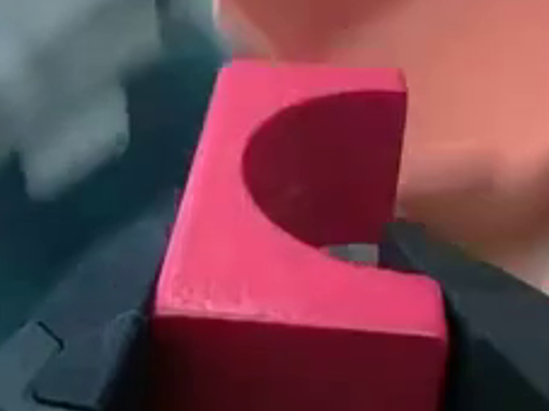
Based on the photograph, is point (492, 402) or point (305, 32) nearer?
point (492, 402)

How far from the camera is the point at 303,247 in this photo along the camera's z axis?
3.57 inches

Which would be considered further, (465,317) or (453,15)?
(453,15)

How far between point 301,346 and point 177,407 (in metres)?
0.016

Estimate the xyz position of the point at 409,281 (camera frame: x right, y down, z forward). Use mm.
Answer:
(14, 8, 89)

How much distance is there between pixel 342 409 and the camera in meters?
0.084

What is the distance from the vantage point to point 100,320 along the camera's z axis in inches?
2.94

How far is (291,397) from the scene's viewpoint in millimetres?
83

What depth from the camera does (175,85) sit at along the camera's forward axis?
0.298m

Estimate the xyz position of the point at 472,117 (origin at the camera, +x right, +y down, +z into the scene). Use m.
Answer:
(0.077, -0.035, 0.316)

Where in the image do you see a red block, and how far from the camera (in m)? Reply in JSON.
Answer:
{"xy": [291, 284], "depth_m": 0.084}

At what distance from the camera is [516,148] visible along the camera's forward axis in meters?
0.302

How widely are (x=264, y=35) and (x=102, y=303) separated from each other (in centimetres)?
25.3

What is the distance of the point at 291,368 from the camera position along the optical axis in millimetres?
81

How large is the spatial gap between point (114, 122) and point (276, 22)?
0.266 feet

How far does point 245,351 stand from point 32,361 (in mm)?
22

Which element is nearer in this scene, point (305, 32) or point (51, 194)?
point (51, 194)

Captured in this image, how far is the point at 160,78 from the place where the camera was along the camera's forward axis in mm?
295
